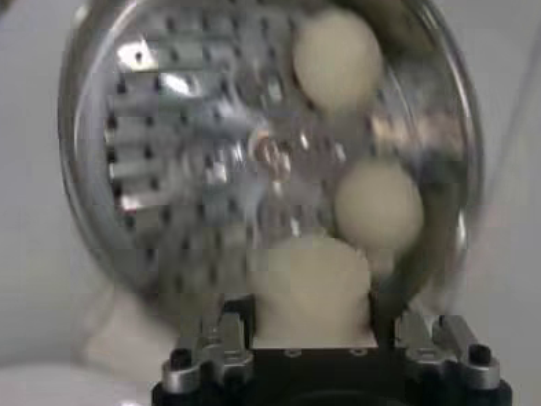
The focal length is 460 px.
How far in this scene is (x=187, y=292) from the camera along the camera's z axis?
32.3 centimetres

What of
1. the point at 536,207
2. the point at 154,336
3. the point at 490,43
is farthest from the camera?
the point at 490,43

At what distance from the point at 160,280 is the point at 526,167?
0.498m

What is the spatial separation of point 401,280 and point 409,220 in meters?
0.044

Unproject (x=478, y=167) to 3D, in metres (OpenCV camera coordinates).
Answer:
(0.160, -0.028, 0.342)

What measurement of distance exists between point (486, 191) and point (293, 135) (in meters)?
0.362

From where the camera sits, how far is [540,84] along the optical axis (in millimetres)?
634

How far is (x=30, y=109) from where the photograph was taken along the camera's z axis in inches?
17.08

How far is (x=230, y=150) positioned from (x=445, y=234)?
6.75 inches

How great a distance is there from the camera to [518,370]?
0.449 meters

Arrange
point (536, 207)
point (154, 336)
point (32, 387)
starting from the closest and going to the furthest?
point (154, 336)
point (32, 387)
point (536, 207)

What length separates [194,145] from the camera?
1.098 ft

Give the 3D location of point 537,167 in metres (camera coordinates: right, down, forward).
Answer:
(0.342, -0.046, 0.563)

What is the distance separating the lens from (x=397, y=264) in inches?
13.39

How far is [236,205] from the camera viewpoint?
13.50 inches

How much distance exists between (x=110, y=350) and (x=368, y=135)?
0.816 feet

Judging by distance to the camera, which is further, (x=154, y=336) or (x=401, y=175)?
(x=401, y=175)

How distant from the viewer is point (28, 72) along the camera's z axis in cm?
43.6

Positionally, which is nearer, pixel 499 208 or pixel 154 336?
pixel 154 336

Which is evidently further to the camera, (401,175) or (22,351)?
(22,351)

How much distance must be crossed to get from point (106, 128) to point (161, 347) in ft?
0.481

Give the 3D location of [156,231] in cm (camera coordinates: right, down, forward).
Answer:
(-7.8, 2.0, 31.9)

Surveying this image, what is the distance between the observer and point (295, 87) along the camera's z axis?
0.364 meters
